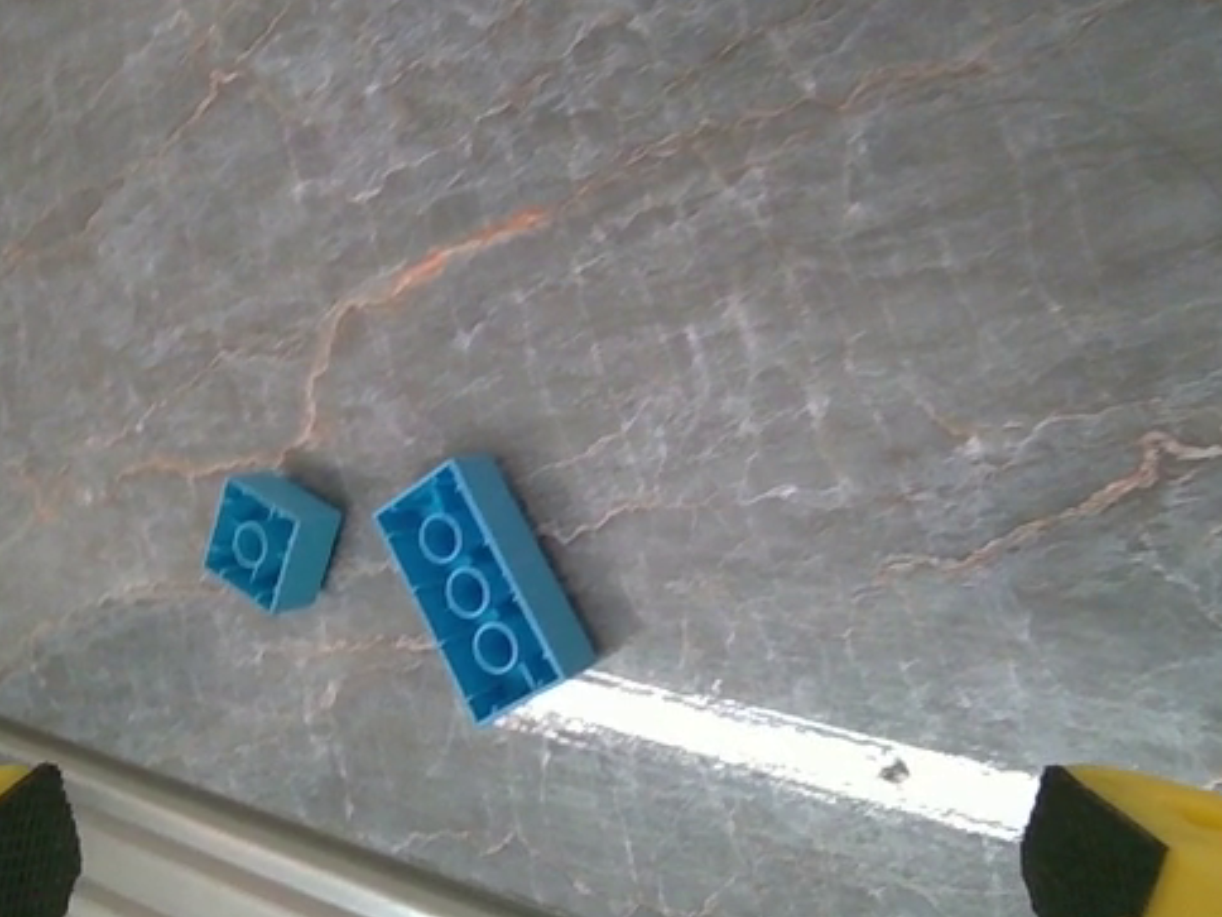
Depth check: which is nearer the camera, the small square blue brick at (273, 541) or the longer blue brick at (486, 584)?
A) the small square blue brick
B) the longer blue brick
Answer:
B)
please estimate depth for the tabletop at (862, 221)
A) 404 millimeters
B) 225 millimeters
C) 726 millimeters
D) 125 millimeters
Answer:
B)
the small square blue brick at (273, 541) broader than 20 millimeters
A) Yes
B) No
Answer:
A)
